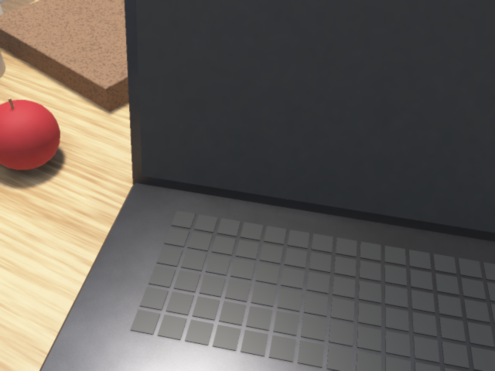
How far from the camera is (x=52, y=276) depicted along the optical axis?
0.379 m

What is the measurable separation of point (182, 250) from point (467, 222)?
22.8 centimetres

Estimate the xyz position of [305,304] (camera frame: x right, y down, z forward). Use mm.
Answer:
(41, 85, 355)

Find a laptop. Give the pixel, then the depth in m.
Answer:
[299, 192], 0.412 m

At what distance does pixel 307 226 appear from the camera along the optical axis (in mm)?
409

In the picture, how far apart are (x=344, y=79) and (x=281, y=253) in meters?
0.139

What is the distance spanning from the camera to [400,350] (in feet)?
1.093

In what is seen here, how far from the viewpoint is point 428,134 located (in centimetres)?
36.8

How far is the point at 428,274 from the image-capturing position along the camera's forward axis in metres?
0.378

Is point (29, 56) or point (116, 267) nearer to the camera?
point (116, 267)

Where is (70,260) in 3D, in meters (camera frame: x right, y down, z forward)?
(-0.139, 0.059, 0.391)

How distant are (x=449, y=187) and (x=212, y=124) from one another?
7.55 inches

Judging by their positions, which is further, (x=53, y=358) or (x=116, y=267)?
(x=116, y=267)

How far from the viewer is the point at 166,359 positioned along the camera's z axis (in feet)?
1.062

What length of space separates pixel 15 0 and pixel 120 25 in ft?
6.890

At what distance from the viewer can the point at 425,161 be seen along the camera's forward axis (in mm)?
379

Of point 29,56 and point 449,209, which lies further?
point 29,56

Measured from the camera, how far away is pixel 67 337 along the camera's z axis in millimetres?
332
